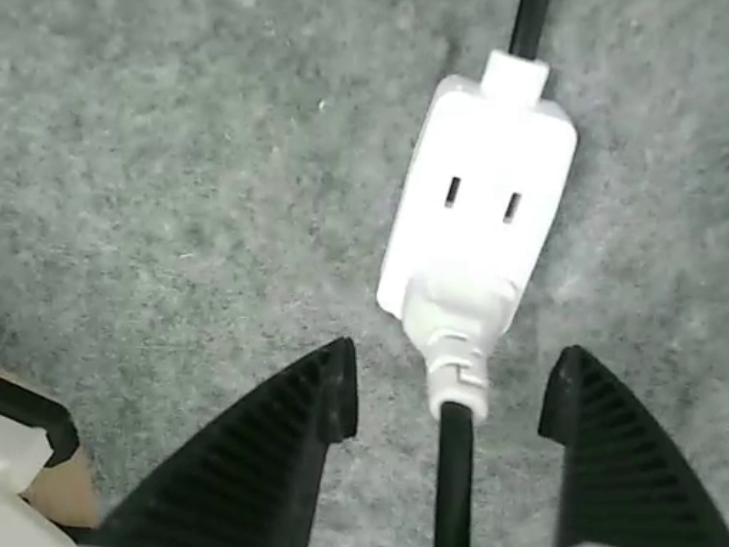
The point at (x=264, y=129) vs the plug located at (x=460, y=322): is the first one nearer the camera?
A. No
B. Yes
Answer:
A
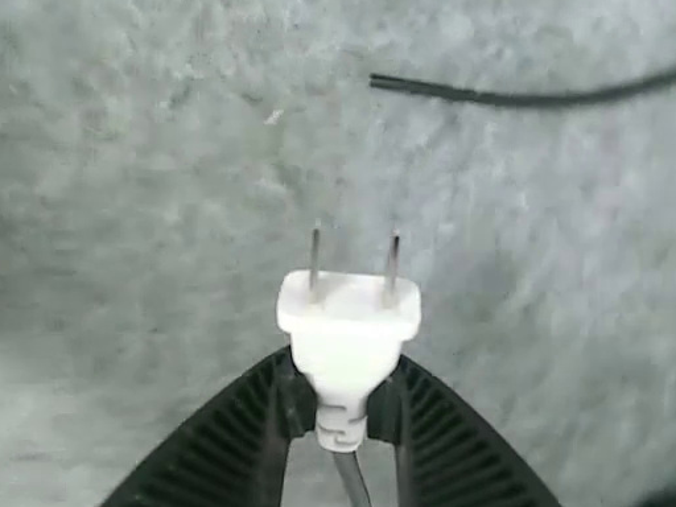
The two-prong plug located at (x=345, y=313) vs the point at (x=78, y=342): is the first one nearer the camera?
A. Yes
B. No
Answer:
A
